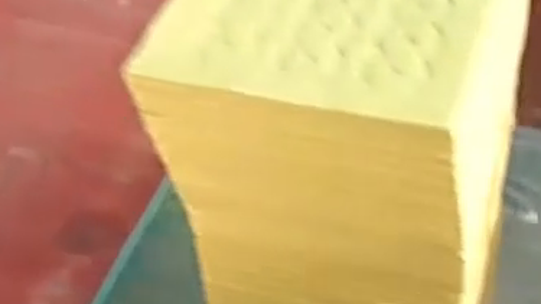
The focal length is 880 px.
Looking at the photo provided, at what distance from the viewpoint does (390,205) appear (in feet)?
1.054

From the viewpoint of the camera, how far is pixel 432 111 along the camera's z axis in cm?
28.0

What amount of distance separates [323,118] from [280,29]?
0.147 ft

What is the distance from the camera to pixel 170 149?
343 millimetres

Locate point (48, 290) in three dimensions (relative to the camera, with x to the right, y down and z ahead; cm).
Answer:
(-15.6, 9.8, 64.3)

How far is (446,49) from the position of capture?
30.3cm

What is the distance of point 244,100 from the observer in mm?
306

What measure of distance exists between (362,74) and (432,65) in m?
0.024

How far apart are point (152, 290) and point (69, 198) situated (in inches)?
7.79

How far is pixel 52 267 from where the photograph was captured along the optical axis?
2.149 feet

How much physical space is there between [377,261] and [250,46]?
0.353 ft

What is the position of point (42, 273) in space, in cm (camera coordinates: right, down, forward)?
(-16.3, 8.7, 65.2)

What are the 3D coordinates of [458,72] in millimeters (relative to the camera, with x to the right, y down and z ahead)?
(64, -27, 293)

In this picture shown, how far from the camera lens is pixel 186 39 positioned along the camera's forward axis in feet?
1.054

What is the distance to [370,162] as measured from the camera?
11.97 inches

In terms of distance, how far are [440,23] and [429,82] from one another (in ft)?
0.105

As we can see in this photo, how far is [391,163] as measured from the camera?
30.0 centimetres
